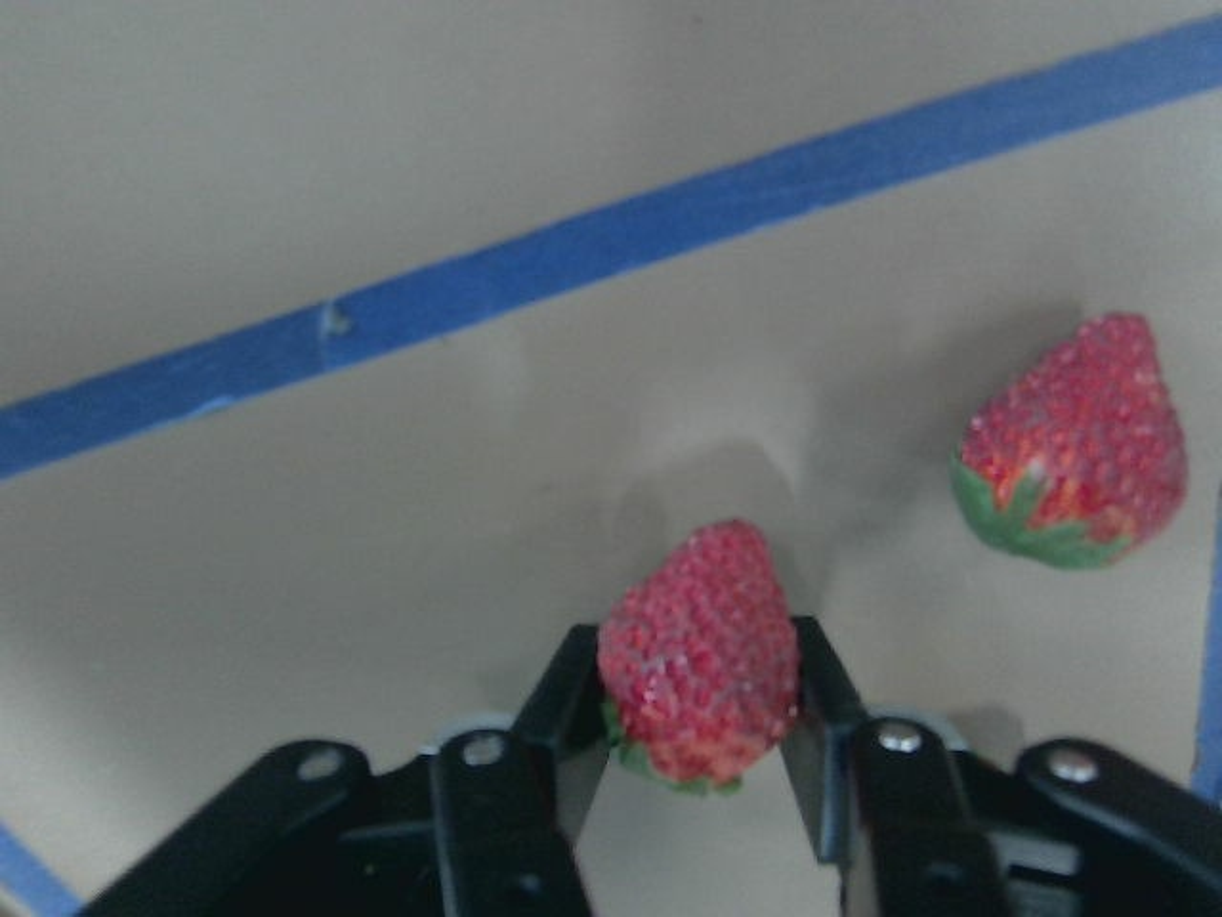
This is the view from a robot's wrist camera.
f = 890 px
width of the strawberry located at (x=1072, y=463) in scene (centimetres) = 3.3
